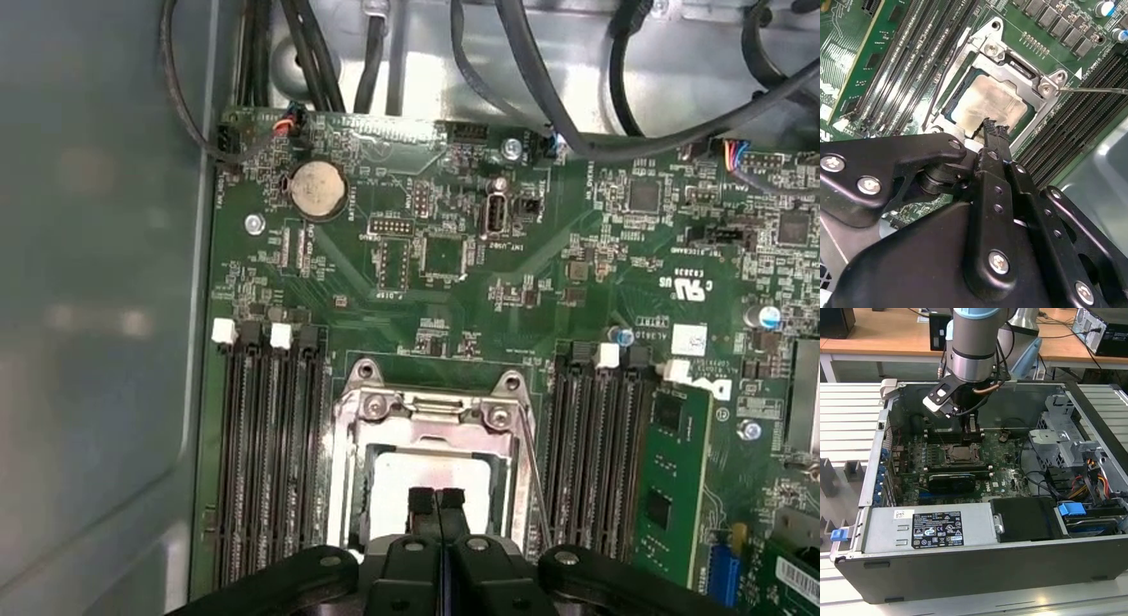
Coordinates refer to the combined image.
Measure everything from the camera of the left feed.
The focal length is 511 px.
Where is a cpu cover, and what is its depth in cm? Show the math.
Location: (429, 411)
Opposite edges: (332, 451), (536, 457)
Apparent size = √((536 - 332)² + (457 - 451)²) = 204 px
Real size ≈ 7.7 cm
Depth = focal length × real size / apparent size = 511 × 7.7 / 204 = 19.3 cm
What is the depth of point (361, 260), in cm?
19.3
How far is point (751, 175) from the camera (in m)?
0.190
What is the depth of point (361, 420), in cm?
18.8
